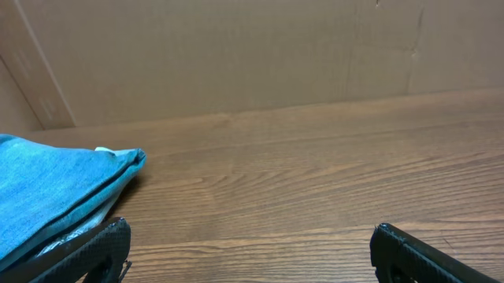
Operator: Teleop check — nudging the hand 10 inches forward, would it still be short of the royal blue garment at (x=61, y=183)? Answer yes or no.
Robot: No.
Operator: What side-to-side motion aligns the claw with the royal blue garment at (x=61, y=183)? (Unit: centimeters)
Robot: 24.7 to the left
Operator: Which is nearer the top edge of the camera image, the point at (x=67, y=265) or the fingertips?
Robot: The fingertips.
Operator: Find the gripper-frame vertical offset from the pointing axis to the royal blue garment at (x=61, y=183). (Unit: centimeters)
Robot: 12.0 down
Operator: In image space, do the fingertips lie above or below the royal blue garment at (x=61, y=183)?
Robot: Below.
